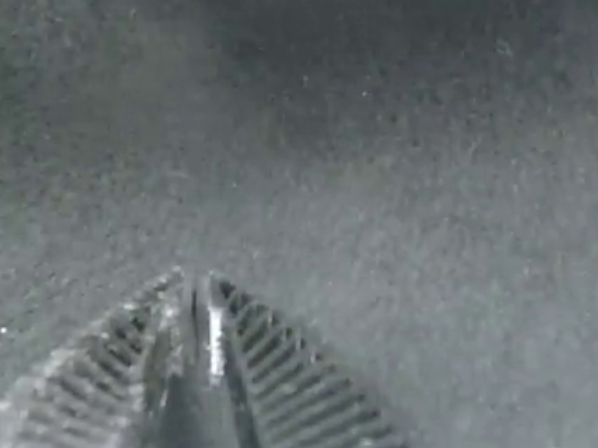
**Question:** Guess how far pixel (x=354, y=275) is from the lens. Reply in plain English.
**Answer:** The range from the camera to pixel (x=354, y=275) is 5.9 in.

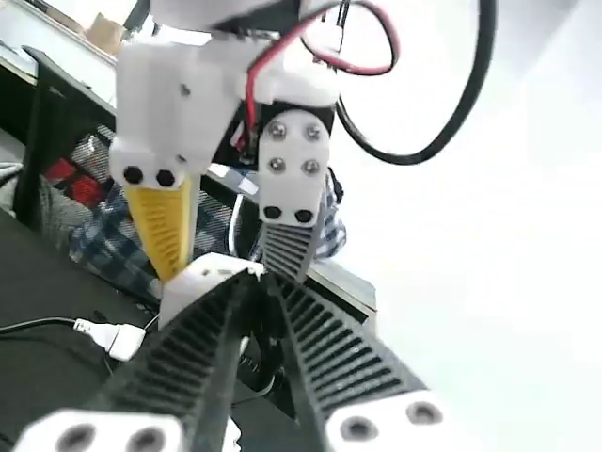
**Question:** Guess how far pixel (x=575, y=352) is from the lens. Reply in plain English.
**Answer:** The range from the camera to pixel (x=575, y=352) is 46.0 in.

